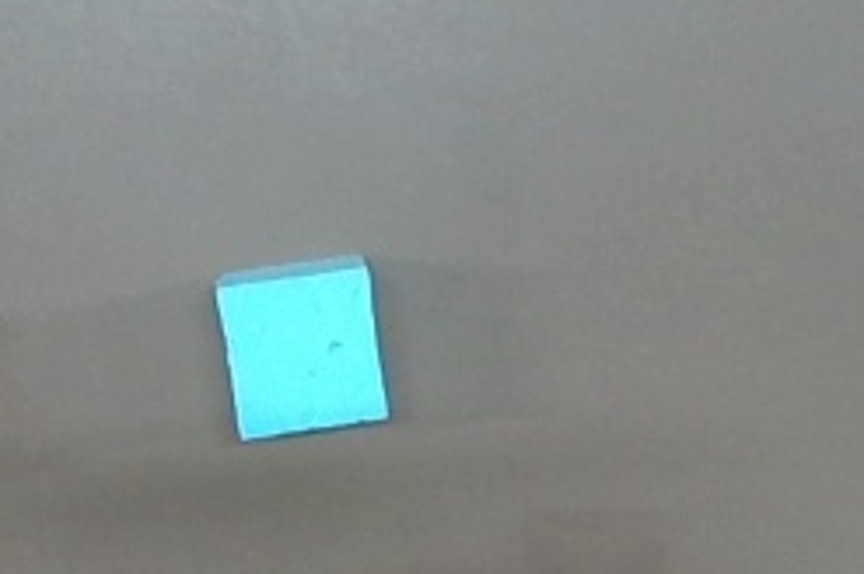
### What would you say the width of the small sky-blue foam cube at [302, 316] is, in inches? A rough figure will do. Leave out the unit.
2

